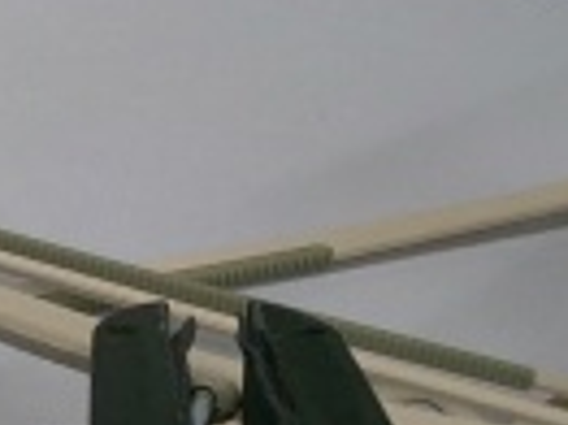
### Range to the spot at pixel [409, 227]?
roughly 293 millimeters

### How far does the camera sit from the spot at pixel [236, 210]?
roughly 287 millimeters

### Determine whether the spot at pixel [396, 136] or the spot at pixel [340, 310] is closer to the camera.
the spot at pixel [340, 310]

